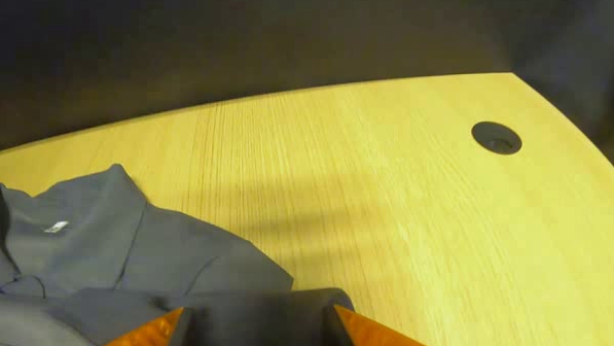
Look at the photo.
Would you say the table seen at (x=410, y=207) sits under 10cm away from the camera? no
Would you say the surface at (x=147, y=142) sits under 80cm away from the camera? yes
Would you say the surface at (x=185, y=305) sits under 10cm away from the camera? no
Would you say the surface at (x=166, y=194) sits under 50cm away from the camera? yes
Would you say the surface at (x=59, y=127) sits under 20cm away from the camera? no
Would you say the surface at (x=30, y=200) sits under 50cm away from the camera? yes
